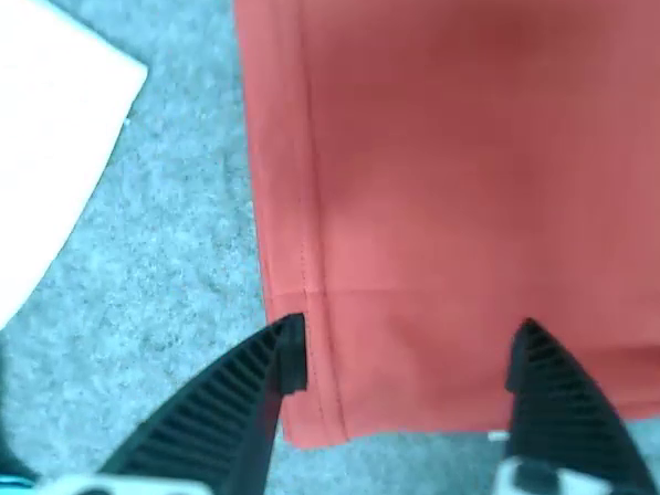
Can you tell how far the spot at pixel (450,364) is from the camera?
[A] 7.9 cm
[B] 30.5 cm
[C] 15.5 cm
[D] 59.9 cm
[C]
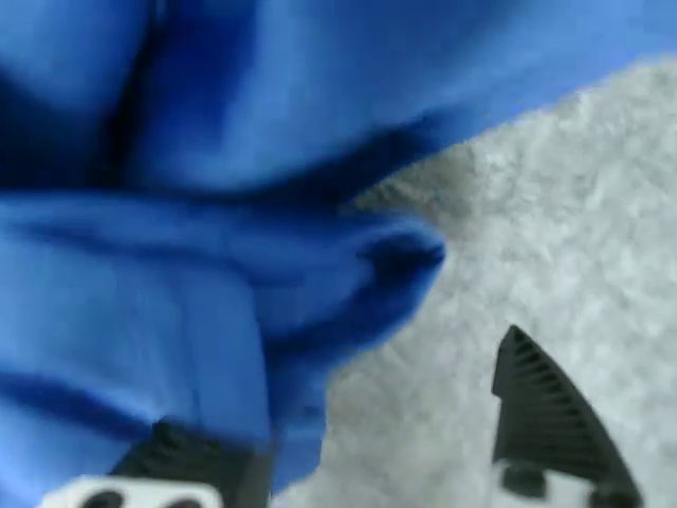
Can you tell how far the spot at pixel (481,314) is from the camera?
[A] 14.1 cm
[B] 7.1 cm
[A]
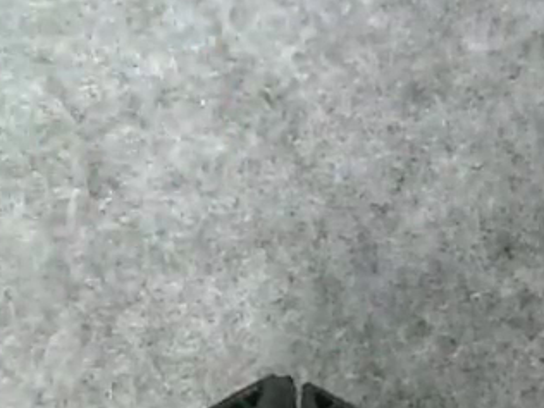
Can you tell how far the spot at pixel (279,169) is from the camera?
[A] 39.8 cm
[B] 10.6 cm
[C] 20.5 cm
[C]
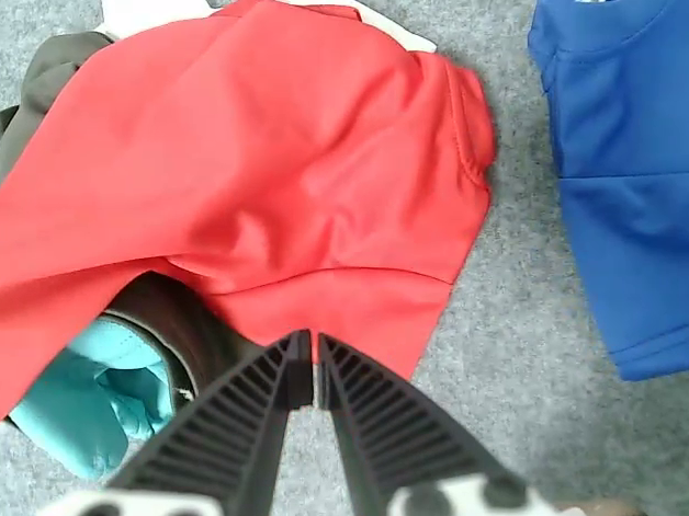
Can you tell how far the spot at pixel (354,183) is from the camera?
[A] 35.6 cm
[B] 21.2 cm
[B]
